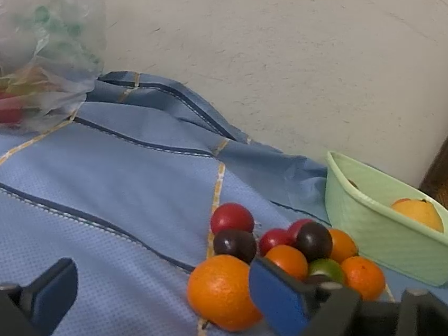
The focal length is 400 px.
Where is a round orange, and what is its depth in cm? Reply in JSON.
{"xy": [216, 291], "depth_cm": 17.7}
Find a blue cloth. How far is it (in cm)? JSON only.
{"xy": [116, 191], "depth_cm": 28.2}
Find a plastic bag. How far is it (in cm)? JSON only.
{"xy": [10, 50], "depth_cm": 30.8}
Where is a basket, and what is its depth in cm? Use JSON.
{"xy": [430, 255], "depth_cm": 29.2}
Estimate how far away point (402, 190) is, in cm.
43.2
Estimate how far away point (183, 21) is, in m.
0.418
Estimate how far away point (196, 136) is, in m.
0.430
